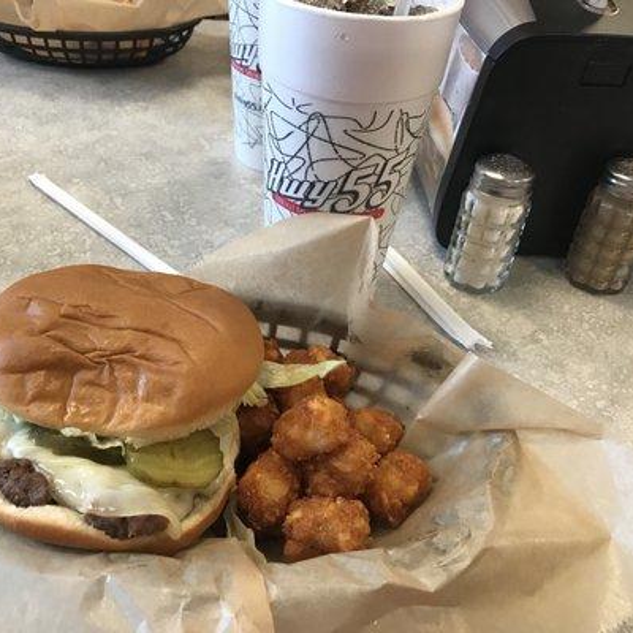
**Question:** Find the distance between the melted white cheese located at (89, 473) and the bottom bun located at (59, 516). In inches, please.
**Answer:** Approximately 0.8 inches.

**Question:** Is it more than 10 inches from the camera to the burger in basket?
**Answer:** yes

**Question:** Determine the distance from the top bun located at (117, 352) to the burger in basket located at (106, 409). In inches, please.
**Answer:** About 1.1 inches, straight-line.

**Question:** please estimate depth for the melted white cheese located at (89, 473)
In inches, please.
**Answer:** Looks like 19.3 inches.

